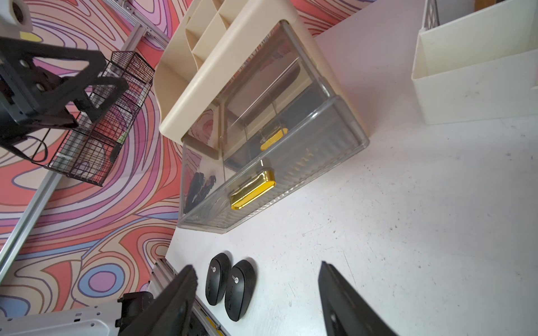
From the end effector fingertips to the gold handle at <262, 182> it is 7.3 cm.
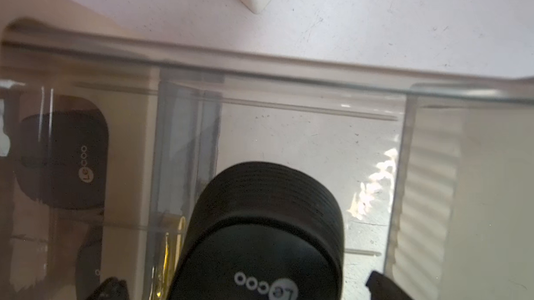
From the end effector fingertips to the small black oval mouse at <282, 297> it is 1.3 cm.
